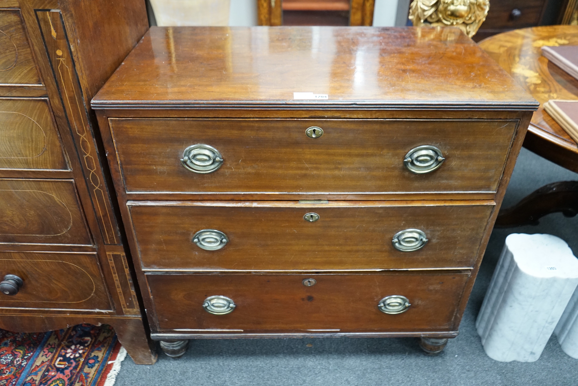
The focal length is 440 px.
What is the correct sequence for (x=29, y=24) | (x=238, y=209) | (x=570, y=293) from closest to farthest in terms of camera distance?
(x=29, y=24), (x=238, y=209), (x=570, y=293)

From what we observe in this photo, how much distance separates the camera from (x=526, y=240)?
1193 millimetres

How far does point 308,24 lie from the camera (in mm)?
1806

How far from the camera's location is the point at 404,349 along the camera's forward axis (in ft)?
4.20

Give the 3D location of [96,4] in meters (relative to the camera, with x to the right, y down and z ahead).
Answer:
(-0.37, -0.36, 0.83)

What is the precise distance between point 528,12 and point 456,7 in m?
1.21

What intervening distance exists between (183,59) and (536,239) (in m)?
1.03

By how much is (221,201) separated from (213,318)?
38cm

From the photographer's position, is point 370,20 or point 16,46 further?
point 370,20

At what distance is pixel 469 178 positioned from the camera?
2.91 feet

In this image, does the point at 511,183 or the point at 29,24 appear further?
the point at 511,183

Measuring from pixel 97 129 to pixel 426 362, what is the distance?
105 cm

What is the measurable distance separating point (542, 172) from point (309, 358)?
1.40 metres

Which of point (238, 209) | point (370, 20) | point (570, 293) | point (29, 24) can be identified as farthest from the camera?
point (370, 20)

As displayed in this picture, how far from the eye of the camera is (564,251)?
45.5 inches

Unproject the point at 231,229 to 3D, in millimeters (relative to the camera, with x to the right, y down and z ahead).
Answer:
(-126, 80, 956)

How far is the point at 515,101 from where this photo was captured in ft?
2.59

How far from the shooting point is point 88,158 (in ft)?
2.84

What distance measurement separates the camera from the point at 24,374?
119cm

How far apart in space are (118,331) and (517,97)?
1.09 meters

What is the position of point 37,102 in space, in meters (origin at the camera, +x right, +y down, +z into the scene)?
(-0.47, -0.17, 0.82)

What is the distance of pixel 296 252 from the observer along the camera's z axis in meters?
1.00

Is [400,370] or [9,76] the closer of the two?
[9,76]
